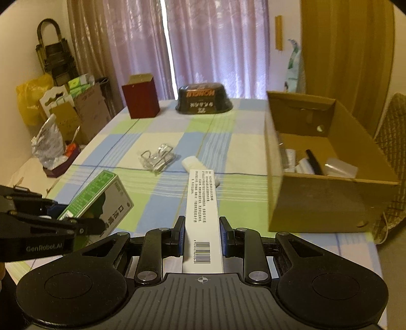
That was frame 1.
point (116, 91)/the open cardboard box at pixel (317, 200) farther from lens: point (116, 91)
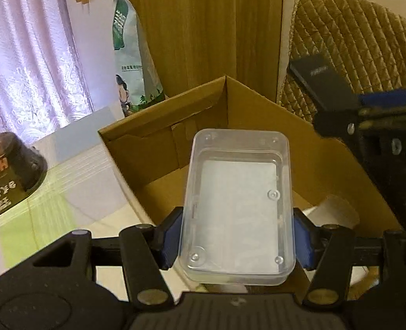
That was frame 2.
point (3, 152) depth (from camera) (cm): 41.1
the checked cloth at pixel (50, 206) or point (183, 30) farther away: point (183, 30)
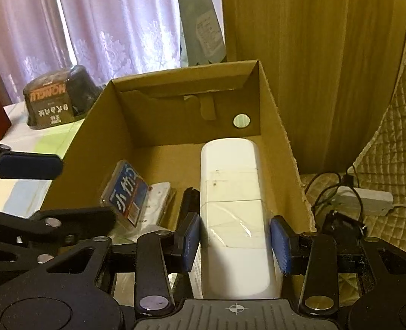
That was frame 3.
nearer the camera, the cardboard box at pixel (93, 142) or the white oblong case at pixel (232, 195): white oblong case
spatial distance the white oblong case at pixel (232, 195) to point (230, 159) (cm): 2.4
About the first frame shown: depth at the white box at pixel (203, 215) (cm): 13.4
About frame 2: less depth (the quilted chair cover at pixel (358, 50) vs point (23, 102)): quilted chair cover at pixel (358, 50)
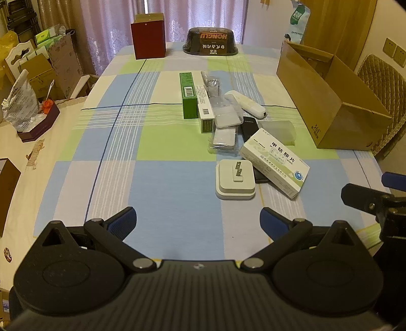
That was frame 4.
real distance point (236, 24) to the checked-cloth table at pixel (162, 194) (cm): 156.6
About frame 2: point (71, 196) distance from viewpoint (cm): 45.2
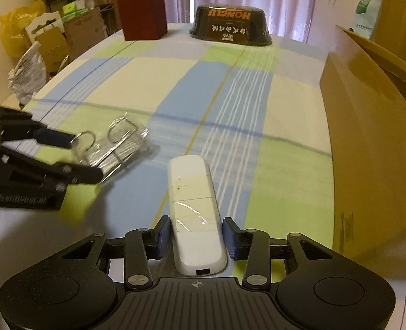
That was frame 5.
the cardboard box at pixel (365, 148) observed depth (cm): 13.4
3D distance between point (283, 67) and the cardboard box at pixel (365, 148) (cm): 28.2
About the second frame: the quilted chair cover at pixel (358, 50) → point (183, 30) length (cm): 44.0
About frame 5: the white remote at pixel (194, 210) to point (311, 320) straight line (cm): 11.4
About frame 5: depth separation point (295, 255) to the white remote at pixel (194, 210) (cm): 7.7
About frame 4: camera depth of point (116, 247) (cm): 6.8
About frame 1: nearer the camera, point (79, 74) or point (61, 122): point (61, 122)
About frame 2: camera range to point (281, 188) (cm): 16.1
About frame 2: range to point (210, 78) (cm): 79.0
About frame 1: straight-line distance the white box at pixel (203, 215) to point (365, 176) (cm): 35.5
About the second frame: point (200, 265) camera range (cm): 13.5
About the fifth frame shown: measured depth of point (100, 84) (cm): 31.8
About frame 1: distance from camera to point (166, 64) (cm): 140.2
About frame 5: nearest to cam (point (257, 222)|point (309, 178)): point (257, 222)
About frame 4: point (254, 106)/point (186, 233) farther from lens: point (254, 106)
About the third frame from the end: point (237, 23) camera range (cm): 57.3
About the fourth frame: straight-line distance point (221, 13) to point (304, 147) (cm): 142.3
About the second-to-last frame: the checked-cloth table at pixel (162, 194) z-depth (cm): 29.6
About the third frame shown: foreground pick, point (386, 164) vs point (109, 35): point (386, 164)
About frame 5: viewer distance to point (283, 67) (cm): 34.9
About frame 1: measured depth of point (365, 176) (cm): 27.5
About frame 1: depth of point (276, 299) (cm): 4.6
